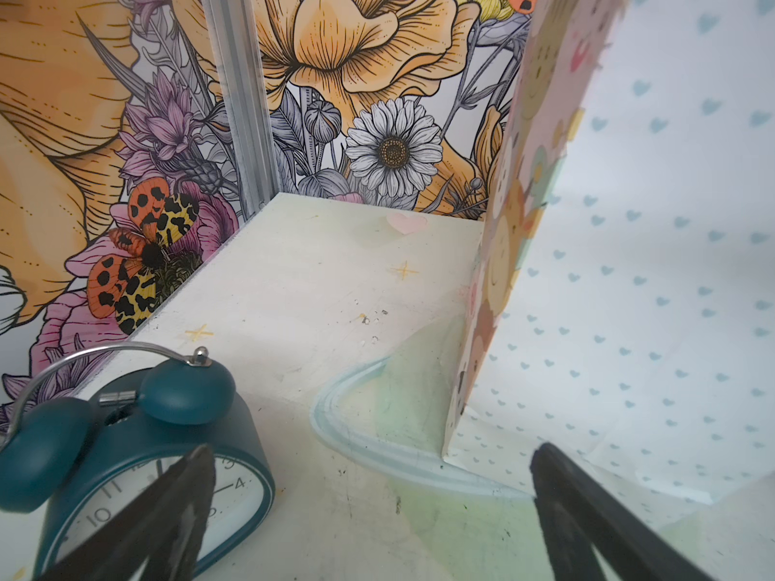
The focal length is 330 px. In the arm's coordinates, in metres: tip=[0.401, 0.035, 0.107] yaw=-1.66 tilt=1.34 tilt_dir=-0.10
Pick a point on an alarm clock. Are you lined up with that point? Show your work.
Alarm clock: at (81, 452)
Where the gripper would land if lowered vertically: (371, 559)
Gap right in the picture ~ -0.107 m
Gap up in the picture ~ 0.013 m
Picture right, in the arm's axes = (cos(yaw), sin(yaw)) = (cos(-1.66), sin(-1.66)) = (-0.089, -0.996)
Picture up, in the arm's axes = (-sin(yaw), cos(yaw)) = (0.996, -0.089)
Move = gap right * picture right + gap up * picture up = -0.107 * (-0.089, -0.996) + 0.013 * (0.996, -0.089) = (0.022, 0.105) m
New position = tip + move = (0.401, 0.035) + (0.022, 0.105) = (0.423, 0.140) m
Distance to move = sqrt(0.022**2 + 0.105**2) = 0.107 m
Lined up (within 0.02 m)? 0.107 >= 0.02, so no
